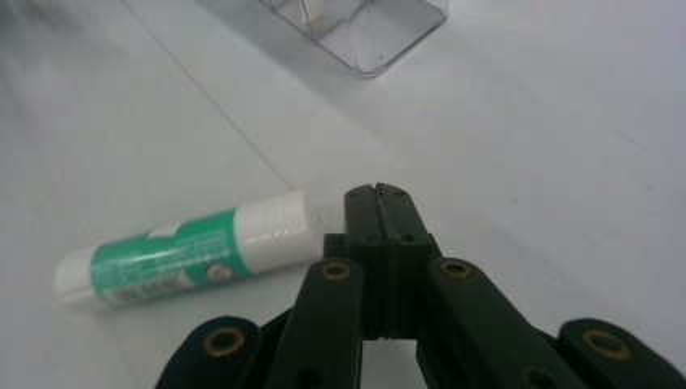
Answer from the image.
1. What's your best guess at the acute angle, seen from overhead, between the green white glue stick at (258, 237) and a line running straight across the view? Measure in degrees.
12
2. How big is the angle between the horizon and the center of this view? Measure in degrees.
63
